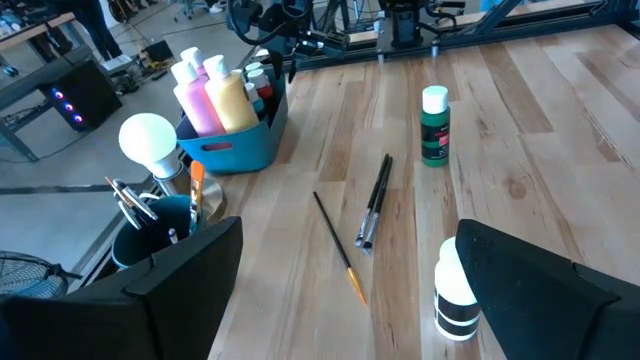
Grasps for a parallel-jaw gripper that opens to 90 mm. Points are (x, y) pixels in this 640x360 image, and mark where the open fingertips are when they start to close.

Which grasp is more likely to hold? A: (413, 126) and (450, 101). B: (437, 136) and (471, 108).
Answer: A

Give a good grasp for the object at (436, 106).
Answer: [[411, 116], [459, 113]]

